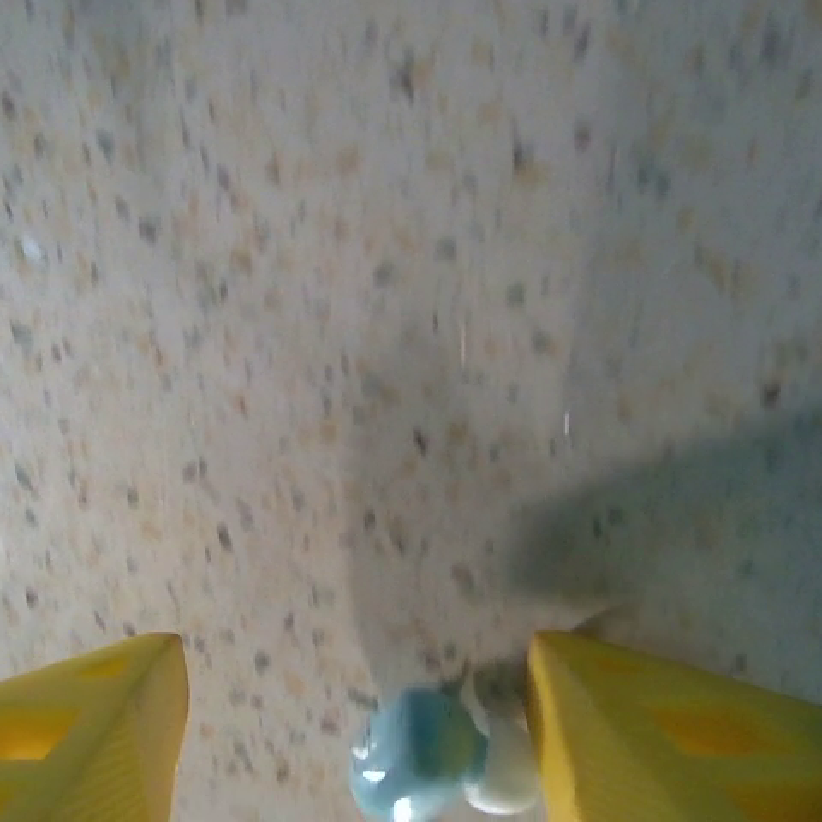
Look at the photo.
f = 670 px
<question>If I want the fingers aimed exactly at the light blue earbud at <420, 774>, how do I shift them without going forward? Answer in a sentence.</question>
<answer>Go 0.009 metres to the right and 0.011 metres down.</answer>
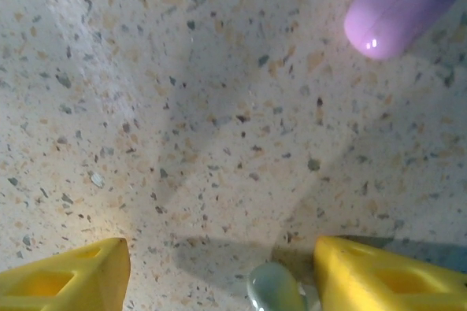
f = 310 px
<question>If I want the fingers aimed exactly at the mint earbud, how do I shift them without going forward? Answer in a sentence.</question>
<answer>Go 0.016 metres to the right and 0.006 metres down.</answer>
